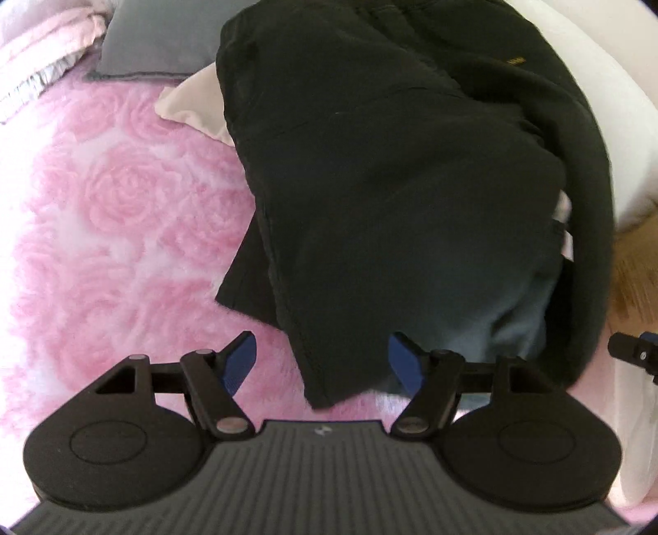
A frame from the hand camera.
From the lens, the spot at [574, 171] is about 8 inches away.
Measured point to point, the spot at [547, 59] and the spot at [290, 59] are 12 inches apart.
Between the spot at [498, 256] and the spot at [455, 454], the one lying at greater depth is the spot at [498, 256].
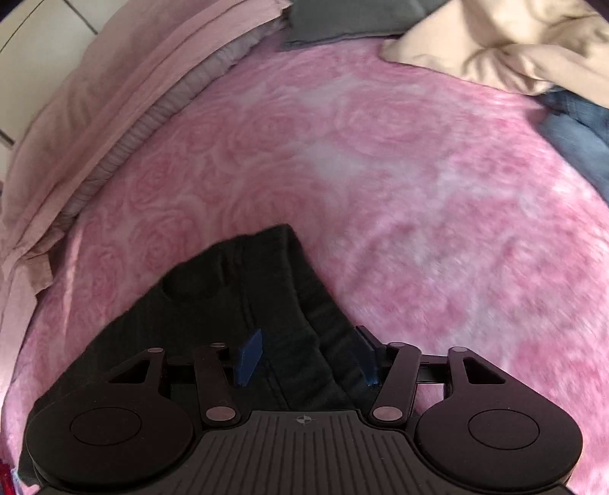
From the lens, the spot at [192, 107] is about 15 inches away.
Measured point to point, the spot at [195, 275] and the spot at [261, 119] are 8 inches apart.
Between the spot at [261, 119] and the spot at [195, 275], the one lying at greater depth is the spot at [261, 119].
